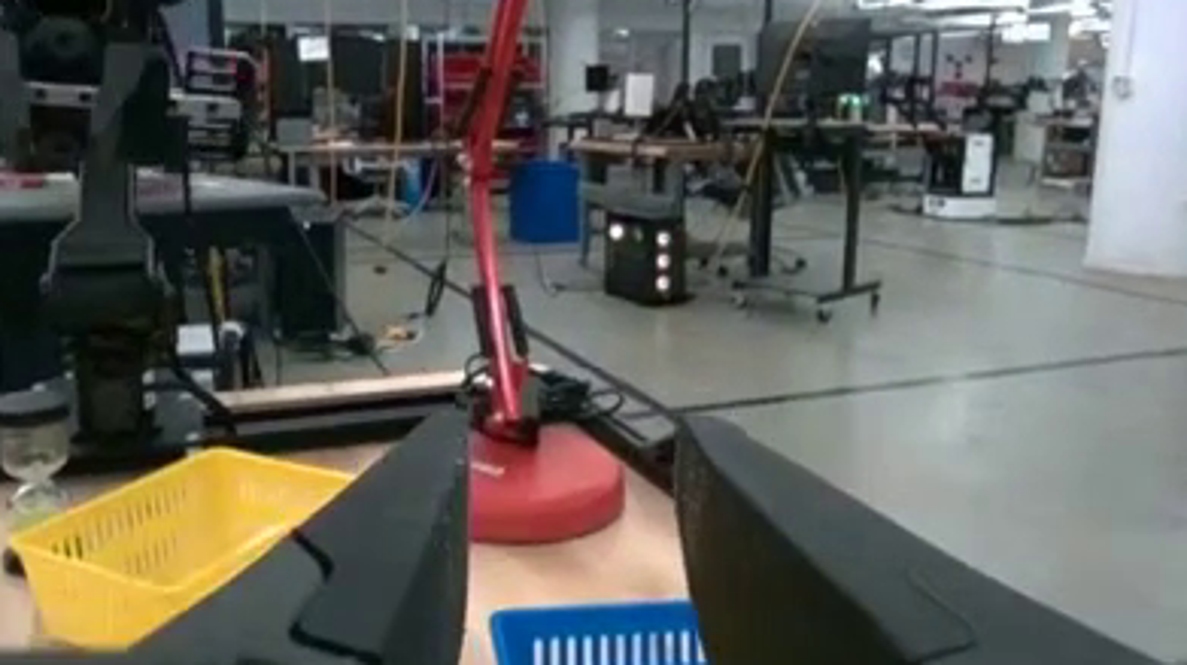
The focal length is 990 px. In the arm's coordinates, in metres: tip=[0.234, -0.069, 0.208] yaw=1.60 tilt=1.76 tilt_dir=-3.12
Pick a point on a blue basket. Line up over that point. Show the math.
Blue basket: at (605, 663)
Going straight down, the gripper lands: below the picture
Error right in the picture ≈ 0.044 m
Error up in the picture ≈ 0.280 m
Picture right, in the arm's axes = (cos(yaw), sin(yaw)) = (cos(1.60), sin(1.60)) = (-0.029, 1.000)
Picture up, in the arm's axes = (-sin(yaw), cos(yaw)) = (-1.000, -0.029)
Move = error right · picture right + error up · picture up = 0.044 · (-0.029, 1.000) + 0.280 · (-1.000, -0.029) = (-0.281, 0.036) m
Target = tip + move = (0.234, -0.069) + (-0.281, 0.036) = (-0.047, -0.033) m
Distance to move = √((-0.281)² + 0.036²) = 0.283 m
Already lined up (within 0.02 m)? 0.283 ≥ 0.02, so no
